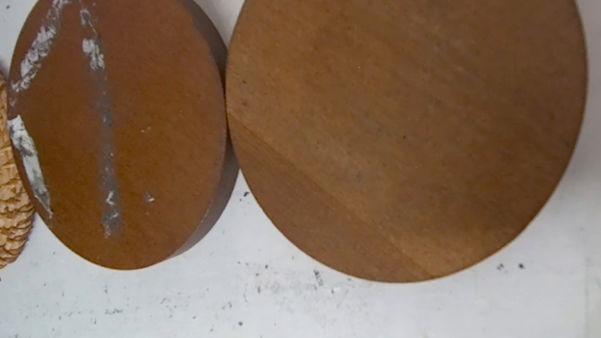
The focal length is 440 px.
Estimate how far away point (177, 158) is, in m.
0.160
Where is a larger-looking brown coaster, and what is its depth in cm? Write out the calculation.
Position in the image: (403, 82)
Edge pixels: (226, 82), (587, 82)
Size in the image = 587 - 226 = 361 px
Actual size ≈ 10.8 cm
Distance = focal length · actual size / size in the image = 440 · 10.8 / 361 = 13.2 cm
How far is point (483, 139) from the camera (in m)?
0.124
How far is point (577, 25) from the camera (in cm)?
11.2
